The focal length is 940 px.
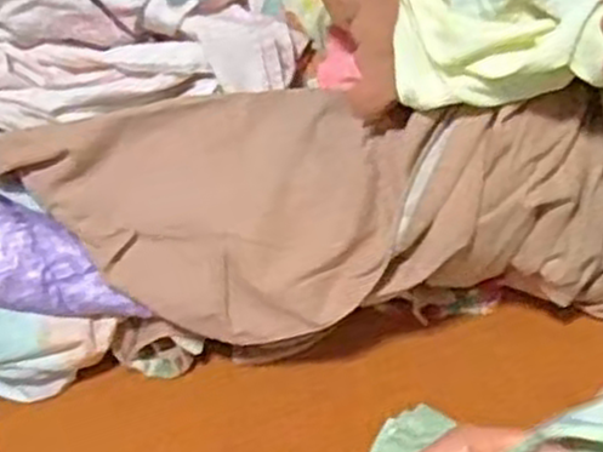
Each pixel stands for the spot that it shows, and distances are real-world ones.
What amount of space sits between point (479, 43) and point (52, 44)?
1.595 ft

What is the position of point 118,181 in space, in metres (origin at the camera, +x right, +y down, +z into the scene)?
(-0.190, -0.046, 0.984)

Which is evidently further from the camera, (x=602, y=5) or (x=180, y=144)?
(x=180, y=144)

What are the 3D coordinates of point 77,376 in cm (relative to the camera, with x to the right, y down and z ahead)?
(-24.9, 16.7, 105.1)

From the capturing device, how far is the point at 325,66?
1075 millimetres

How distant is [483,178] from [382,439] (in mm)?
302

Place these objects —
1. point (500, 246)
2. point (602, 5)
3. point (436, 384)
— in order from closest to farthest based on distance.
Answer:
1. point (602, 5)
2. point (500, 246)
3. point (436, 384)

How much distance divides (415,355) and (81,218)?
1.283 ft

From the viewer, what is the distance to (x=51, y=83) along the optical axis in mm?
1033

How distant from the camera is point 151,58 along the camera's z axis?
1.015 meters

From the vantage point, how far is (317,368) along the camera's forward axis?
1.043 m

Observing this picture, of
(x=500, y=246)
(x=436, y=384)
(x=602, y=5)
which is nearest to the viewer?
(x=602, y=5)

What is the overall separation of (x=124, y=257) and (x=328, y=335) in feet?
0.819

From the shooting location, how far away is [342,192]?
3.173ft

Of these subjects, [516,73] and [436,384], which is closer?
[516,73]

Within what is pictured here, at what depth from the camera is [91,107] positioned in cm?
102.8

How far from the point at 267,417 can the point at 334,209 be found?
0.785 ft

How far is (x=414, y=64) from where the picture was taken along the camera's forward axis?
856 mm

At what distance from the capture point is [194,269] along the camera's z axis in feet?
3.181

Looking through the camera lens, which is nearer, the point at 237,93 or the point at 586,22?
the point at 586,22

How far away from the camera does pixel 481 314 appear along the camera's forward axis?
1.049 metres

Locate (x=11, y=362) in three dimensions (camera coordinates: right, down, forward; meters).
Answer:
(-0.314, 0.149, 1.030)

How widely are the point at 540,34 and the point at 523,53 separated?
0.022 meters
